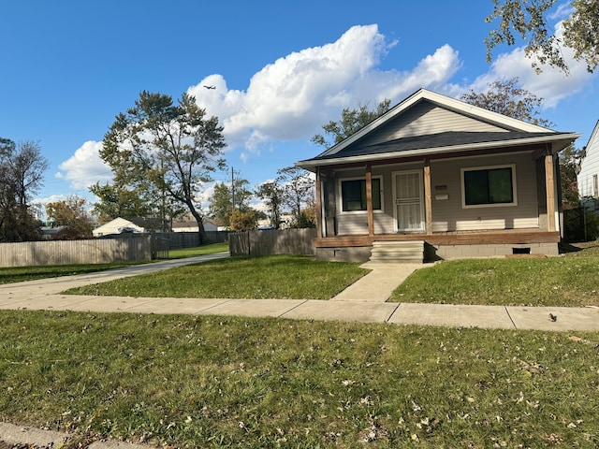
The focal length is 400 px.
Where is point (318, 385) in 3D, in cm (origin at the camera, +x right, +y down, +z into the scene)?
(17, 140, 350)

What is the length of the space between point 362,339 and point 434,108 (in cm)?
1217

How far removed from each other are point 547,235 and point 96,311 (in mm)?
11130

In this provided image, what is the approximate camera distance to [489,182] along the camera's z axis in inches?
530

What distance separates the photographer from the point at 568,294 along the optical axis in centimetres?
644

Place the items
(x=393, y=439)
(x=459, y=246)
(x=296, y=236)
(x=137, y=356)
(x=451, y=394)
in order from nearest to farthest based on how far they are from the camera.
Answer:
1. (x=393, y=439)
2. (x=451, y=394)
3. (x=137, y=356)
4. (x=459, y=246)
5. (x=296, y=236)

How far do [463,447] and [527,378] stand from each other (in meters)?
1.26

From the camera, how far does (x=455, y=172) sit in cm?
1380

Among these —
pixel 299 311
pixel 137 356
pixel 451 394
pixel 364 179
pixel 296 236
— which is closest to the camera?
pixel 451 394

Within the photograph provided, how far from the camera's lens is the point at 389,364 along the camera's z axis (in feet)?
12.9

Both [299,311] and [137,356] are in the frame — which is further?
[299,311]

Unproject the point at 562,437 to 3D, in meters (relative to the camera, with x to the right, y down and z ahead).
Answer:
(1.66, 1.34, 2.54)

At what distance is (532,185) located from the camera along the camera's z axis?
1302 centimetres

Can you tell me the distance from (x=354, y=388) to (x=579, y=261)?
24.1 feet

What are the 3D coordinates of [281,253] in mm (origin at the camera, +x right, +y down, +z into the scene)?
(-802, 1254, 17766)

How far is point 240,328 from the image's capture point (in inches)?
211

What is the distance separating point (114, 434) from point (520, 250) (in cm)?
1165

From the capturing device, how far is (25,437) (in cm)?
299

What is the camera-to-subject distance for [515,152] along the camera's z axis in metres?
12.5

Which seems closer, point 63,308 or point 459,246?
point 63,308

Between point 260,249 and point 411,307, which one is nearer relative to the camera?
point 411,307

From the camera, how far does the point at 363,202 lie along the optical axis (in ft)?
48.4

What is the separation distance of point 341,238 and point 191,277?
506 centimetres
